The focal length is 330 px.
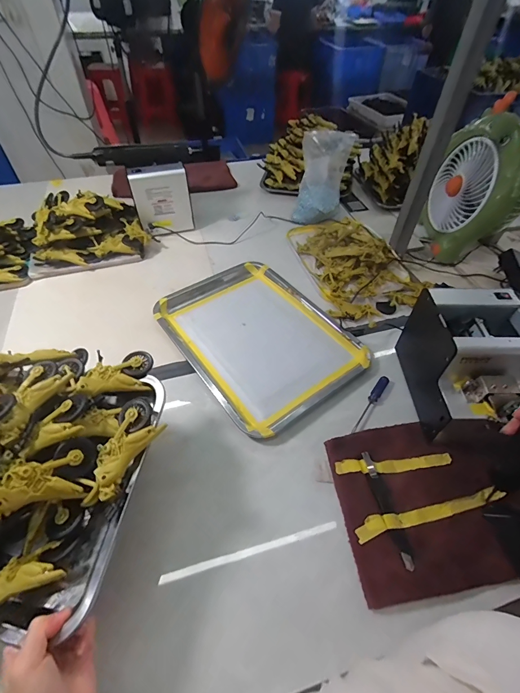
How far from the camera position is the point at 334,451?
0.46 m

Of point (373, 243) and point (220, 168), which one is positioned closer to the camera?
point (373, 243)

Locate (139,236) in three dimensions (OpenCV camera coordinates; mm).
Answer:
(-268, -244, 735)

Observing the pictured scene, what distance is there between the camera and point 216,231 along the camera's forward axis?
2.721 ft

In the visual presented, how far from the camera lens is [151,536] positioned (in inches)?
15.41

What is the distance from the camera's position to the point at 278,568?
1.249ft

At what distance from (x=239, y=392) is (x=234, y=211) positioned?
645mm

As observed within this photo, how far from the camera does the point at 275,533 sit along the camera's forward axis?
40.8 cm

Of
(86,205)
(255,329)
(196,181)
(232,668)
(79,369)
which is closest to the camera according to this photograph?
(232,668)

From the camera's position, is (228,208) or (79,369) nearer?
(79,369)

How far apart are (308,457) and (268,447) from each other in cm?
5.8

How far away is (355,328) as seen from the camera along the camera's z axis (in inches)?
24.92

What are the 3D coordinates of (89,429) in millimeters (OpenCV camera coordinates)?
(-189, 92, 370)

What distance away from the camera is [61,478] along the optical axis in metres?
0.33

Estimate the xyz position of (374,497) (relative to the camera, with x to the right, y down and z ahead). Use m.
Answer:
(0.145, 0.192, 0.422)

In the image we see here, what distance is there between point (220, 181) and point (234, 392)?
2.350 feet

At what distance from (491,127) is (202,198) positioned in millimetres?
686

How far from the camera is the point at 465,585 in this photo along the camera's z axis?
0.37m

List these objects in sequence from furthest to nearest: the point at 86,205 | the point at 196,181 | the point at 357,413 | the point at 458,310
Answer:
the point at 196,181 → the point at 86,205 → the point at 357,413 → the point at 458,310

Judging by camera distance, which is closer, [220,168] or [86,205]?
[86,205]

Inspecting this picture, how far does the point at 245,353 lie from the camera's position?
58.4 centimetres

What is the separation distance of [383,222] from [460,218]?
21.2 cm

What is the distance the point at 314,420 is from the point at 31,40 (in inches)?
85.53
